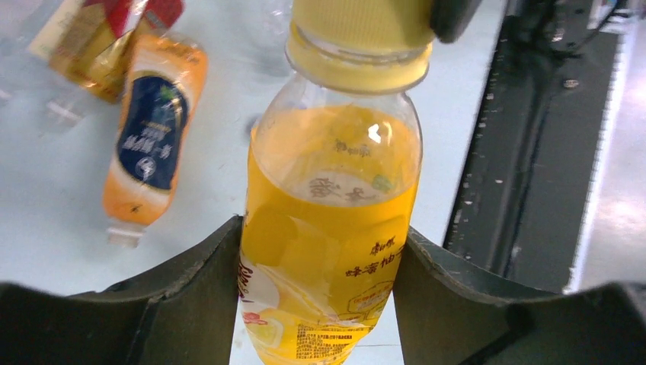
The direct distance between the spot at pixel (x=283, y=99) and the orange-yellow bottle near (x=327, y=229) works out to 1.6 in.
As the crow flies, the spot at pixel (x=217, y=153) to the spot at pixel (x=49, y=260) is 8.3 in.
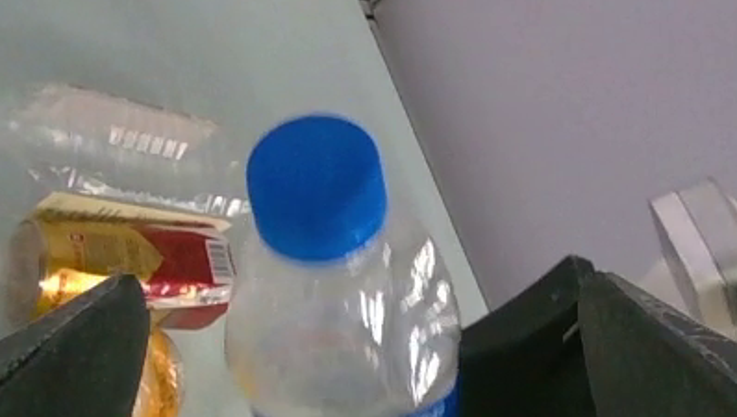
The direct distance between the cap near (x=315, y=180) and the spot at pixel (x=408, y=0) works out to 35.2 in.
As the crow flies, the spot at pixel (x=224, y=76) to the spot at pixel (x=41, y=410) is 26.3 in.
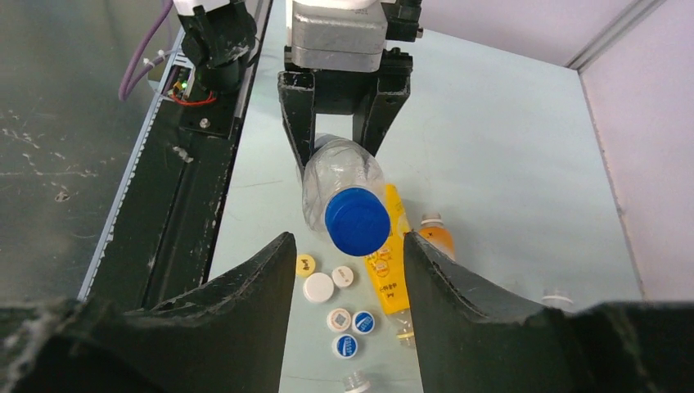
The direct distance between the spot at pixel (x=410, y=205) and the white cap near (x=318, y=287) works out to 7.8 in.
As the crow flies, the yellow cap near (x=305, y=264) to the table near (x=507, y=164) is 16.5 in.
